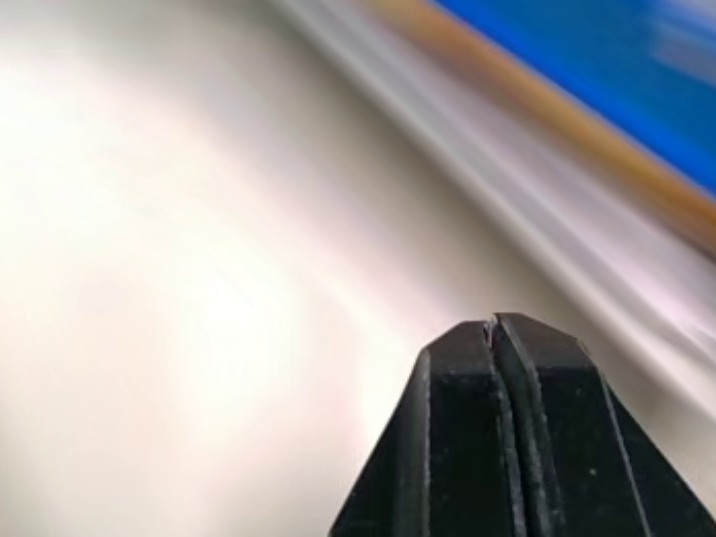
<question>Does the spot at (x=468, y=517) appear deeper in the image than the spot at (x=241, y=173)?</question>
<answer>No.</answer>
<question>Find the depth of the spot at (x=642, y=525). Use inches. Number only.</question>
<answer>2.4</answer>
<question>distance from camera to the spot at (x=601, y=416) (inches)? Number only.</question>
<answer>2.7</answer>
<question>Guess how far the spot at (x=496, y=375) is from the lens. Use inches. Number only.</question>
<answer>3.0</answer>
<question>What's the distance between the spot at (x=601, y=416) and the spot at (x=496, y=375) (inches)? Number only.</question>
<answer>0.4</answer>
